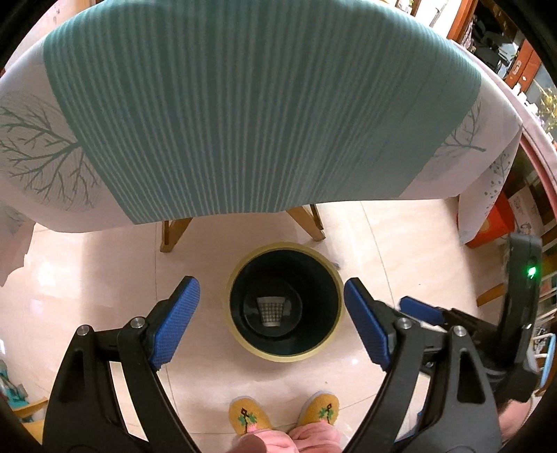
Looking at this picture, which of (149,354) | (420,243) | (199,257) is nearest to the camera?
(149,354)

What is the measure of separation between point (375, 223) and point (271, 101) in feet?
2.683

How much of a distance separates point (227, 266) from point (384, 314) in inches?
24.31

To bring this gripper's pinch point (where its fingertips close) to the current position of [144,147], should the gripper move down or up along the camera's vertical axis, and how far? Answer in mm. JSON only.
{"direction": "up", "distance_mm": 70}

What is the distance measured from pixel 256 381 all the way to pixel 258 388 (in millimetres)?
24

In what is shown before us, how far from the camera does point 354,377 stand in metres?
0.523

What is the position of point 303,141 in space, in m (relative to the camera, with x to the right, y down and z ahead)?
(0.015, -0.040, 0.104)

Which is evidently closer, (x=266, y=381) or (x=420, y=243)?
(x=266, y=381)

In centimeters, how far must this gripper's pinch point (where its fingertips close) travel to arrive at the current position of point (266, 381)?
57.3

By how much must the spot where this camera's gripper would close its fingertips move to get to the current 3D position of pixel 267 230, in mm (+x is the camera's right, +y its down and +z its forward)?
(-23, -1, 603)

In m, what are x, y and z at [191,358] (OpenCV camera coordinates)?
(-0.243, 0.405, 0.506)

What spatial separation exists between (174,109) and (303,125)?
5.9cm

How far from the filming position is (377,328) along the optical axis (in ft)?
0.250

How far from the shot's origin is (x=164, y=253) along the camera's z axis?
2.101ft

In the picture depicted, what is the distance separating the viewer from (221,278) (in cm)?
63.6

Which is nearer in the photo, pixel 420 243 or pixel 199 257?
pixel 199 257

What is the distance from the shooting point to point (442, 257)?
769 millimetres

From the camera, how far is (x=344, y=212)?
2.585 ft

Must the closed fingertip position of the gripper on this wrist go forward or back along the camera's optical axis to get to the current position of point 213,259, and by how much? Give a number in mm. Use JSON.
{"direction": "forward", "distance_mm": 530}

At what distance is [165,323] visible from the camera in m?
0.079

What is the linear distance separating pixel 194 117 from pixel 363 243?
763 millimetres

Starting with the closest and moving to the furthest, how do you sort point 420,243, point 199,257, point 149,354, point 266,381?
point 149,354
point 266,381
point 199,257
point 420,243

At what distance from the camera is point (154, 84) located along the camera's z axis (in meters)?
0.060

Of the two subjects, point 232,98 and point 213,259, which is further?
point 213,259

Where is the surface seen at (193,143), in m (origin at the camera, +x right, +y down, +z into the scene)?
(-0.038, -0.036, 0.091)

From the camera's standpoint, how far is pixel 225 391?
47.3cm
